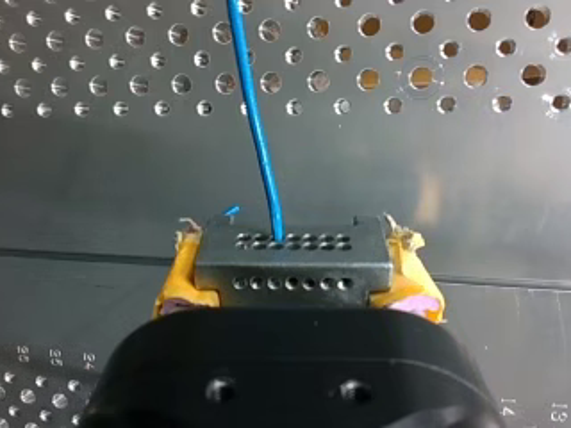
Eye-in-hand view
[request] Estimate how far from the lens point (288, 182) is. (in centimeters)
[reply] 23.0
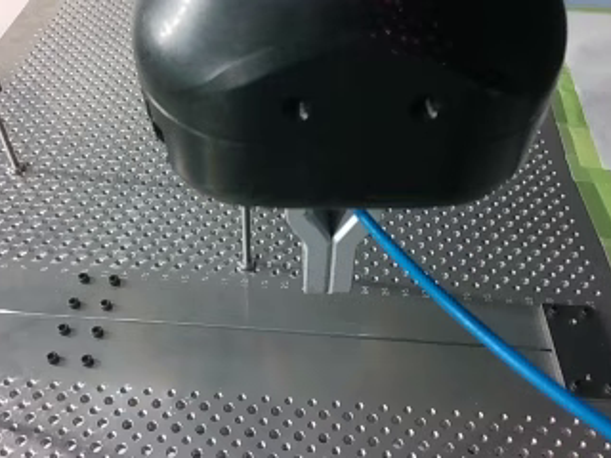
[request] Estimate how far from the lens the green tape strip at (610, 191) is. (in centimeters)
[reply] 69.7
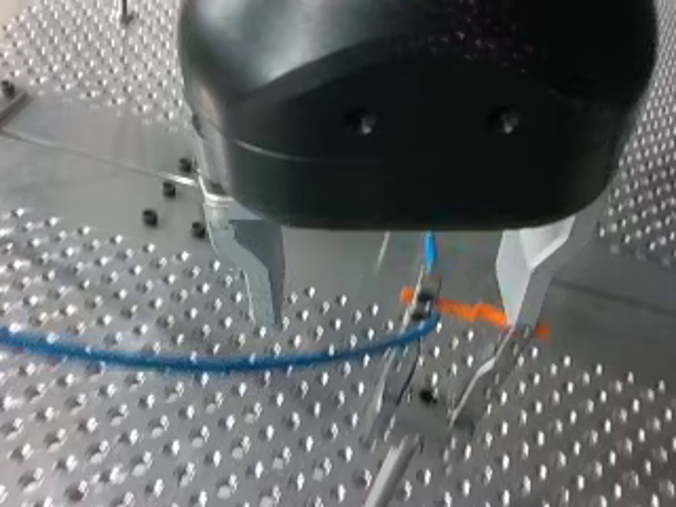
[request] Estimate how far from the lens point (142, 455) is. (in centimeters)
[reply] 29.1
